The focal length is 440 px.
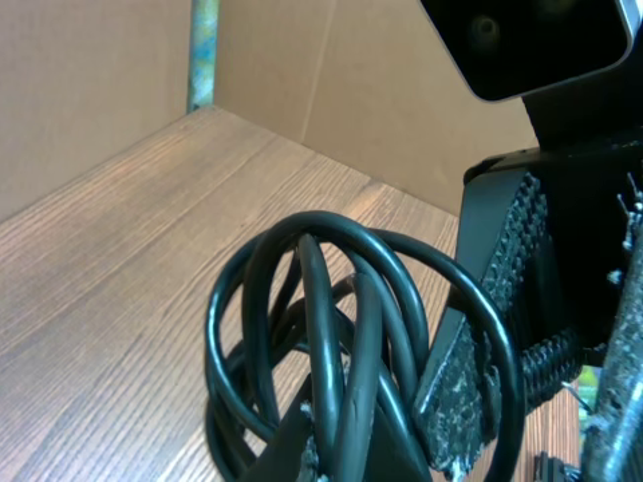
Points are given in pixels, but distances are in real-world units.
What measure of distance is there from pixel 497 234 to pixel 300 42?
74.5cm

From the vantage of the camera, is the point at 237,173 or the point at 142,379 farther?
the point at 237,173

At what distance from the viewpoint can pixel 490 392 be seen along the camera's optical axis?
0.093m

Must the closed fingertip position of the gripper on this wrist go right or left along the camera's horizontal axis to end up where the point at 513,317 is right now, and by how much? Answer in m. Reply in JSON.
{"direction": "right", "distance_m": 0.045}

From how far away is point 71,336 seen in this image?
503mm

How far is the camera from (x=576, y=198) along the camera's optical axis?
0.113 meters

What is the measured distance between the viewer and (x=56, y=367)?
18.75 inches

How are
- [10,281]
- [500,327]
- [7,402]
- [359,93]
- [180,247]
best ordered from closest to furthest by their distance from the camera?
[500,327] < [7,402] < [10,281] < [180,247] < [359,93]

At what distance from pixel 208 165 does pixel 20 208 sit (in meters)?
0.280

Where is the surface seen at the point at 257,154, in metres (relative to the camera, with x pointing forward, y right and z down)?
(0.823, -0.118, -0.162)

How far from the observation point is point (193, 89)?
868 millimetres

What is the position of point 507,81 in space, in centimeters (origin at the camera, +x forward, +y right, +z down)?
(11.7, 5.1, -4.4)

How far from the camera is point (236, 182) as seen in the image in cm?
75.3

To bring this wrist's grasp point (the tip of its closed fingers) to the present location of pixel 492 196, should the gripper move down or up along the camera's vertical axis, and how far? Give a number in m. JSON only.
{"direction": "up", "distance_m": 0.046}

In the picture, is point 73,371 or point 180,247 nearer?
point 73,371

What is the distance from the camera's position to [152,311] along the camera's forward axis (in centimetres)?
54.6

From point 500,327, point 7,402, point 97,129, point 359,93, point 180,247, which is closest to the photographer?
point 500,327

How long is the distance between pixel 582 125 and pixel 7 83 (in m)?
0.605

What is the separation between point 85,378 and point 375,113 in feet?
1.940

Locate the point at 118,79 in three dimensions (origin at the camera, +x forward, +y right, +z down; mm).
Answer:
(668, -304, -243)

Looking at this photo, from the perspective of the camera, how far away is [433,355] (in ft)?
0.289

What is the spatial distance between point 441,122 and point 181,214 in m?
0.450

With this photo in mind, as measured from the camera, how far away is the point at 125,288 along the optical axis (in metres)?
0.561

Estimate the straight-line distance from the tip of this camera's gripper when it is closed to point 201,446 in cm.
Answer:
41.5

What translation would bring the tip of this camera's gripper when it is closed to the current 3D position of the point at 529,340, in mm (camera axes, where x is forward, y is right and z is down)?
(21, 53, -6)
